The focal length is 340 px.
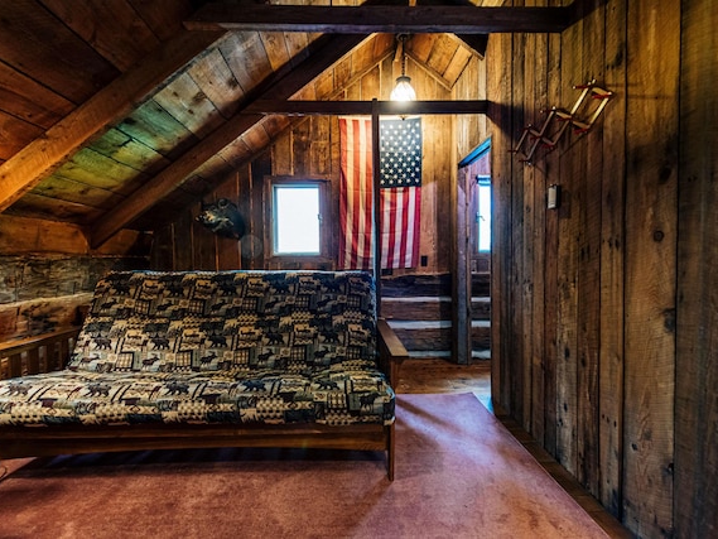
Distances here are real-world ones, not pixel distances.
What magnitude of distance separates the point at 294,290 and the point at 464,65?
2635mm

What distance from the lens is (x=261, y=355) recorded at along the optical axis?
2027 mm

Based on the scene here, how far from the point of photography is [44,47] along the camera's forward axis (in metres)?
1.42

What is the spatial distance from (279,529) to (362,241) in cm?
281

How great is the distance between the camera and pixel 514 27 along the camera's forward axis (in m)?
1.71

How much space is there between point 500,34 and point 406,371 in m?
2.84

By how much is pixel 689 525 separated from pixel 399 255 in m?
2.92

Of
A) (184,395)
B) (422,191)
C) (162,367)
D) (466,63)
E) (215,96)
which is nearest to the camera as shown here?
(184,395)

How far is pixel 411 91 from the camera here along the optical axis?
2859 mm

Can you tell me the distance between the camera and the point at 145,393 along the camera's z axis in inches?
60.3

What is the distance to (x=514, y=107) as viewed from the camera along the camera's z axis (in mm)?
2220

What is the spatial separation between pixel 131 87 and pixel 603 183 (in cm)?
229

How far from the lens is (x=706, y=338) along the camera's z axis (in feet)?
3.40

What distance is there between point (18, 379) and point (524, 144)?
2951 millimetres

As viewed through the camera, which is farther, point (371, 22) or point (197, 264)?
point (197, 264)

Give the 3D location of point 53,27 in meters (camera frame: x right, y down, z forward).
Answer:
(-1.25, -0.99, 1.38)

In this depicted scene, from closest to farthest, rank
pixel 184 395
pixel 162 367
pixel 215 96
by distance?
pixel 184 395
pixel 162 367
pixel 215 96

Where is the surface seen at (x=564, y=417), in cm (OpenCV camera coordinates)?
(103, 74, 172)

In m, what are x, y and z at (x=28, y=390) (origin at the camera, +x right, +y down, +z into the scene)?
(-1.48, 0.54, 1.50)

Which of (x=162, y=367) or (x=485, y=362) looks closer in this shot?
(x=162, y=367)

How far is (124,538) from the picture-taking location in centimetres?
128

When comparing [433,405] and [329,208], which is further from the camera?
[329,208]

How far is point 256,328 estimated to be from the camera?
83.2 inches
